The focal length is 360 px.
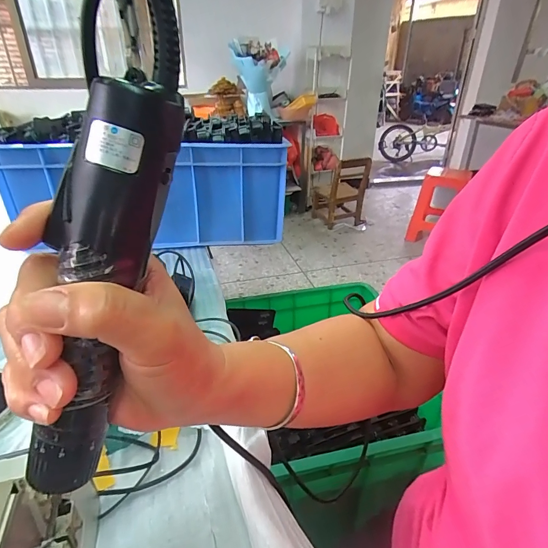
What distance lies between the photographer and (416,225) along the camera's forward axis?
94.46 inches

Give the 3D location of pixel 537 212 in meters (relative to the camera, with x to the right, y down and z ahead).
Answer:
(0.155, -0.036, 0.207)

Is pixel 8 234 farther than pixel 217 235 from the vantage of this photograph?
No

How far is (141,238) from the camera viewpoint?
0.556ft

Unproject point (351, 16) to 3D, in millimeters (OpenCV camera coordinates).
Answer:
(468, -1548, 2068)

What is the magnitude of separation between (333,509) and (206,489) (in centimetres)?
44.9

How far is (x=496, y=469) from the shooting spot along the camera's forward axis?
0.195 m

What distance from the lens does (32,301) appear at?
14.0 cm

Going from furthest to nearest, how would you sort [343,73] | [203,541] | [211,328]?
1. [343,73]
2. [211,328]
3. [203,541]

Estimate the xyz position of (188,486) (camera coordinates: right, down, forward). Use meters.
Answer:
(-0.069, 0.173, 0.298)

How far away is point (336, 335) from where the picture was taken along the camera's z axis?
0.989ft

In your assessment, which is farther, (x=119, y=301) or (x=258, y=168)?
(x=258, y=168)

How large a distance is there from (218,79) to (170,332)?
2.646 metres

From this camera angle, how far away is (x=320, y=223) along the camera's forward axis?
2.693m

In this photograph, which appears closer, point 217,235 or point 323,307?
point 217,235

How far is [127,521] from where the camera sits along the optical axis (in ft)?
0.908

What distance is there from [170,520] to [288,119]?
256.8 centimetres

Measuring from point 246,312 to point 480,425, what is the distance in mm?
760

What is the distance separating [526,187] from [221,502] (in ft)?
1.009

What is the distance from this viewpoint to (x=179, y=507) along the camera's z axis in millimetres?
283

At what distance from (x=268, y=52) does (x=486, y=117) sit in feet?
4.982

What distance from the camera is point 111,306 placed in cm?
14.3

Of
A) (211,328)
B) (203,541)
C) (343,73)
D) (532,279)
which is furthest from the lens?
(343,73)
